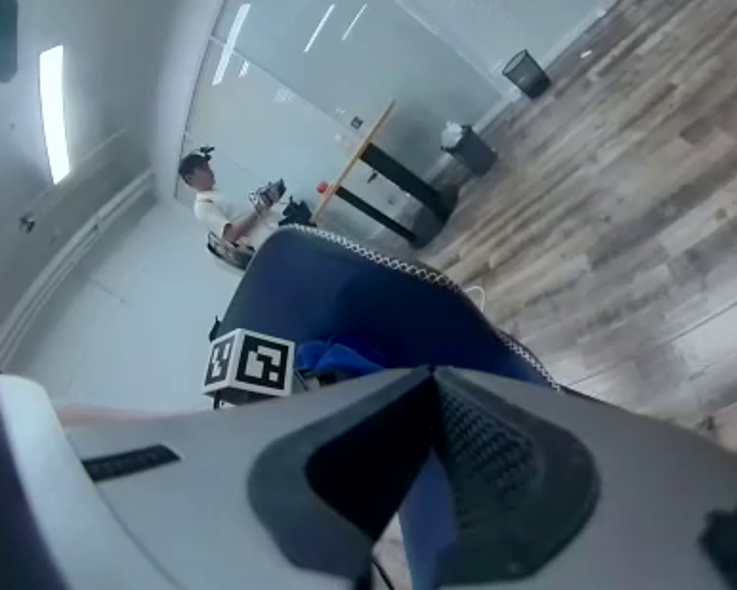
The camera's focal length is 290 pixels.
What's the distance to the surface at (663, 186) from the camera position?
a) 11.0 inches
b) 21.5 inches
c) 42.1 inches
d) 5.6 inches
b
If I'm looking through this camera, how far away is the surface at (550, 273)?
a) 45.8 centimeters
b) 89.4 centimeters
b
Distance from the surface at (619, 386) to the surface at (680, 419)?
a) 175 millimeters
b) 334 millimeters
a
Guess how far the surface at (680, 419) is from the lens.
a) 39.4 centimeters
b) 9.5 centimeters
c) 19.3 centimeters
a
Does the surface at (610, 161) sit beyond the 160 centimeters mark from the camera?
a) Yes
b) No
b
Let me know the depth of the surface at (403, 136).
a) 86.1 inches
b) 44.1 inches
a
